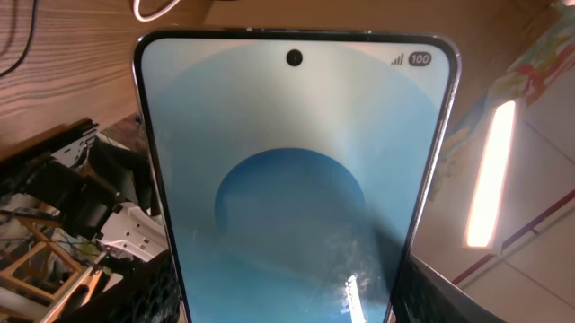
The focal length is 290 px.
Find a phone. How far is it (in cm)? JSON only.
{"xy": [294, 116], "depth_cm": 6.8}
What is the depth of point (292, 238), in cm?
8.1
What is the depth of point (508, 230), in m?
2.270
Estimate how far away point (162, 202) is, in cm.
7.6
